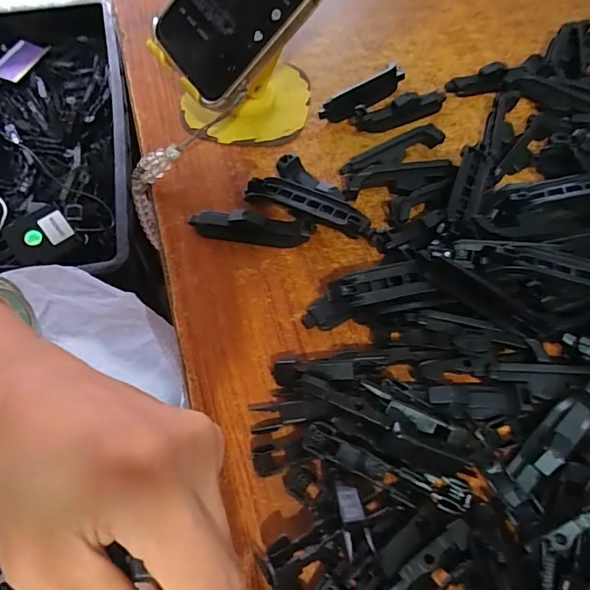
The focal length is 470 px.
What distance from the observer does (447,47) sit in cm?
38.3

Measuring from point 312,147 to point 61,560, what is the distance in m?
0.275

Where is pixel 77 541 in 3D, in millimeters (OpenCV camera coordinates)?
(-62, 70, 132)

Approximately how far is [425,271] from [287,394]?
100 millimetres

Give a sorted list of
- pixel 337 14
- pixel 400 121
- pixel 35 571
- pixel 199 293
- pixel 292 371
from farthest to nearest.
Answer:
1. pixel 337 14
2. pixel 400 121
3. pixel 199 293
4. pixel 292 371
5. pixel 35 571

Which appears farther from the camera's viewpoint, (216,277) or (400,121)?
(400,121)

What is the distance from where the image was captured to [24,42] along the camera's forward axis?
2.807 ft

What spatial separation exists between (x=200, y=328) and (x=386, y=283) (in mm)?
106

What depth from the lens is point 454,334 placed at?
0.250 m

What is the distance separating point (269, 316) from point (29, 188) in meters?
0.637

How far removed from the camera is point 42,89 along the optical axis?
809mm

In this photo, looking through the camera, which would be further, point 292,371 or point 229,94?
point 229,94

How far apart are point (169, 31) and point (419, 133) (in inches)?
6.79

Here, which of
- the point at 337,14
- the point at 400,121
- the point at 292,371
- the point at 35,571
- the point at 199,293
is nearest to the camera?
the point at 35,571

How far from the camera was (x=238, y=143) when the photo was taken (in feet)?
1.062

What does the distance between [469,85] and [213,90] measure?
200mm

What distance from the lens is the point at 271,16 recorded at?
0.852ft

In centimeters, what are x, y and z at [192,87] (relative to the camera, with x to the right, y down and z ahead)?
(-6.1, -12.4, 27.8)

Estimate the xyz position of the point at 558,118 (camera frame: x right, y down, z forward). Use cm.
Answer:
(18.9, -12.7, 33.5)

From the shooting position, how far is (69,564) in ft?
0.427

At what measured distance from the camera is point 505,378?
242 millimetres

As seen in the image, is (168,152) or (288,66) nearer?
(168,152)

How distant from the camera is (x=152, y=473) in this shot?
12.1 centimetres
